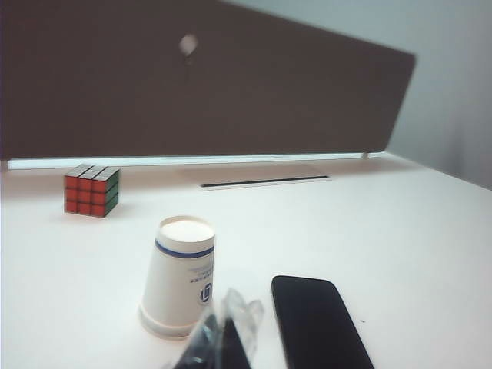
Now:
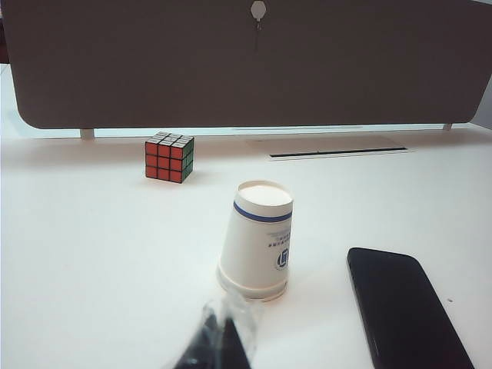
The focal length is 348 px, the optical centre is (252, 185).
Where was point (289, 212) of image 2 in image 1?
[211, 247]
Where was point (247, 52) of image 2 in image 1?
[175, 85]
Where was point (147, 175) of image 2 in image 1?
[66, 210]
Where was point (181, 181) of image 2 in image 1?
[104, 215]
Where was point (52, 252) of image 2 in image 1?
out of view
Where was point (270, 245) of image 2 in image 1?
[193, 281]
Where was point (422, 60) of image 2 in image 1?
[339, 96]
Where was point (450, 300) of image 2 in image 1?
[363, 321]
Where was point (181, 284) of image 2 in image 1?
[100, 328]
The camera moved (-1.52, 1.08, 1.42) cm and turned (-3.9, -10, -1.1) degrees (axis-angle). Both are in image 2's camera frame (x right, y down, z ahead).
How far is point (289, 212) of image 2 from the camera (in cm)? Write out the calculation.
In image 1: (211, 247)
Lens distortion: small
Without the rotation = (211, 247) rotated by (3.9, 10, 1.1) degrees = (271, 222)
Disparity in x = 271 - 289 = -18 px
Pixels from centre = 271 - 252 = 19 px
Depth = (focal length * move right - pixels from centre * move ahead) / disparity = (348 * (-1.52) - 19 * 1.42) / (-18) = (-528.96 - 26.98) / (-18) = -555.94 / (-18) = 30.9 cm
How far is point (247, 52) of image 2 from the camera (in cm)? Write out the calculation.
In image 1: (175, 85)
Lens distortion: small
Without the rotation = (175, 85) rotated by (3.9, 10, 1.1) degrees = (238, 60)
Disparity in x = 238 - 247 = -9 px, too small to triangulate
Depth: about 68.3 cm
